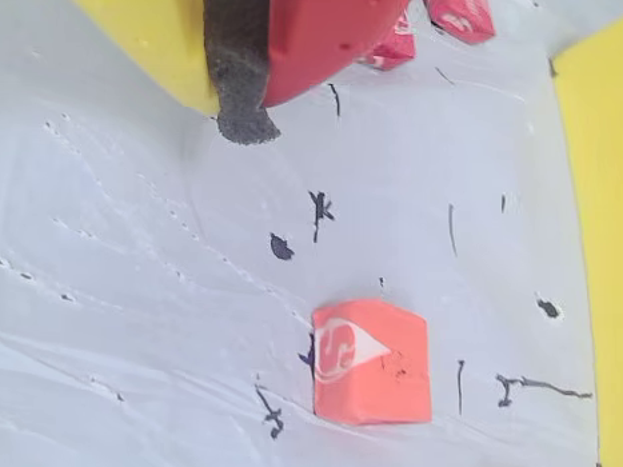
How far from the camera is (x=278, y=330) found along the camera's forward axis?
280 mm

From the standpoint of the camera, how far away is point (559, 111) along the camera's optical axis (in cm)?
57.4

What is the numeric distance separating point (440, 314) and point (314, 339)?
0.154m

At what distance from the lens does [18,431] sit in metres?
0.185

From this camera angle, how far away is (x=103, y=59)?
27.3 centimetres

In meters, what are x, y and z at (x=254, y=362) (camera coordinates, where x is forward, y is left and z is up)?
(0.264, 0.048, -0.108)

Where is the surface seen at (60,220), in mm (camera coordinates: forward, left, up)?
(228, 187, 9)

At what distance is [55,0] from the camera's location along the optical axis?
26.8 centimetres

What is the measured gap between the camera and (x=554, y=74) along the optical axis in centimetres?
59.2

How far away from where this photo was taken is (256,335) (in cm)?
27.1

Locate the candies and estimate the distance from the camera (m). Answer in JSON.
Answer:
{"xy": [370, 360], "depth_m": 0.265}

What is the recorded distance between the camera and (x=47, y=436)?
0.627 ft
